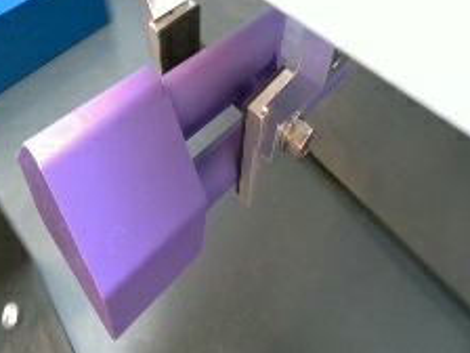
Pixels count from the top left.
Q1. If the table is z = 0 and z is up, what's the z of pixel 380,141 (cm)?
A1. Relative to the table, the height of pixel 380,141 is 3.4cm.

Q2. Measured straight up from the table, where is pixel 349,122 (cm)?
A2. Measured up from the table, pixel 349,122 is at 3.1cm.

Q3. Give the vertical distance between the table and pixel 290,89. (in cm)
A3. Relative to the table, the height of pixel 290,89 is 13.2cm.

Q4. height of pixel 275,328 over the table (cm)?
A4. Pixel 275,328 is 0.0cm above the table.

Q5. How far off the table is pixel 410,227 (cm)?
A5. Relative to the table, the height of pixel 410,227 is 1.5cm.

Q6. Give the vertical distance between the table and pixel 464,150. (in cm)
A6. Pixel 464,150 is 5.2cm above the table.

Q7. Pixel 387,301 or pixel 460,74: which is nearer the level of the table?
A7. Of pixel 387,301 and pixel 460,74, pixel 387,301 is lower.

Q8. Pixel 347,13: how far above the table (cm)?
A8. Relative to the table, the height of pixel 347,13 is 16.7cm.

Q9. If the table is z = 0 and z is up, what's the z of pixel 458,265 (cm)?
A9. Pixel 458,265 is 1.8cm above the table.

